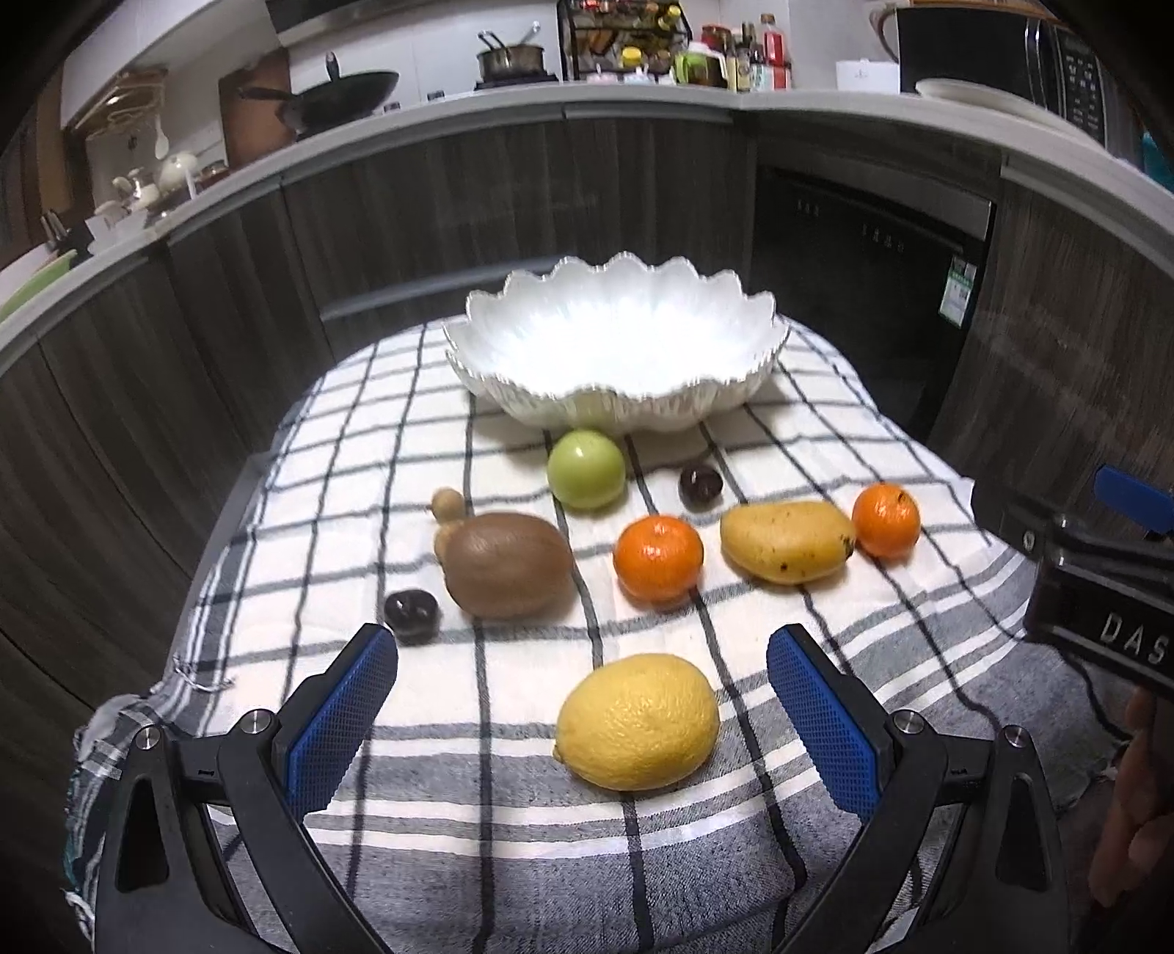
From the camera, how far is the white scalloped bowl?
(A) 57.5 inches (B) 25.5 inches (C) 38.3 inches (D) 17.0 inches
(D) 17.0 inches

From the camera, how far is the green apple?
(A) 10.3 inches (B) 22.4 inches (C) 48.8 inches
(A) 10.3 inches

From the camera, how far is the lemon?
(A) 5.4 inches (B) 21.1 inches (C) 41.8 inches (D) 10.7 inches
(A) 5.4 inches

Edge to edge, how wide is the green apple?
(A) 0.9 inches (B) 1.8 inches
(B) 1.8 inches

If I drew a straight line from the white scalloped bowl at (621, 346) to the green apple at (585, 468), how long would it be?
(A) 6.0 inches (B) 2.8 inches (C) 8.7 inches (D) 4.1 inches
(C) 8.7 inches

